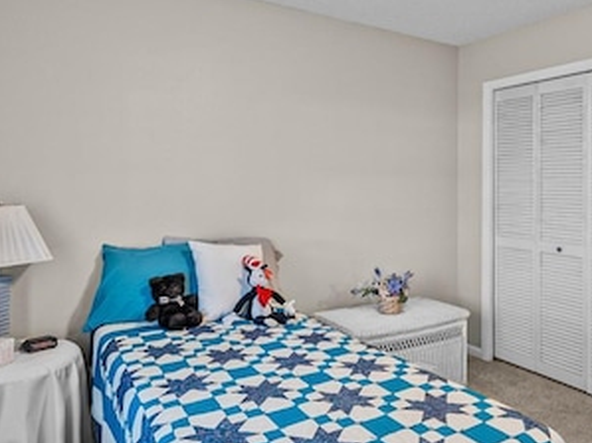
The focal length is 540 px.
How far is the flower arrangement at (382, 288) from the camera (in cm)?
350.2
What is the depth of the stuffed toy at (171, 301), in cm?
258.8
